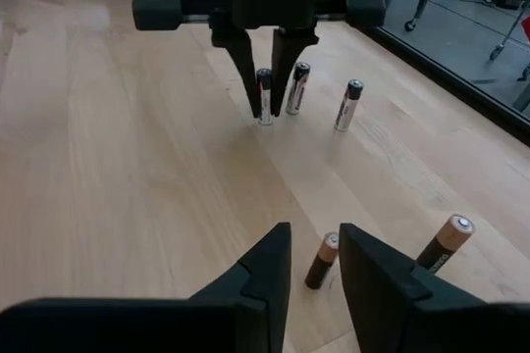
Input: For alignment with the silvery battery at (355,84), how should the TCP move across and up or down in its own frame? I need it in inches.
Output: right 1.9 inches, up 1.4 inches
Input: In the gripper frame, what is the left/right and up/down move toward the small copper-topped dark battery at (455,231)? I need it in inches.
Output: right 3.1 inches, down 1.2 inches
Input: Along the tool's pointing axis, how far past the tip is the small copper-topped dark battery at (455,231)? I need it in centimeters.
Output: approx. 5.3 centimeters
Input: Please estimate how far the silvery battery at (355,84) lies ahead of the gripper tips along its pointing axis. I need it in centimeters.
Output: approx. 19.0 centimeters
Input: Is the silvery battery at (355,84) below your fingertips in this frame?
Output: no
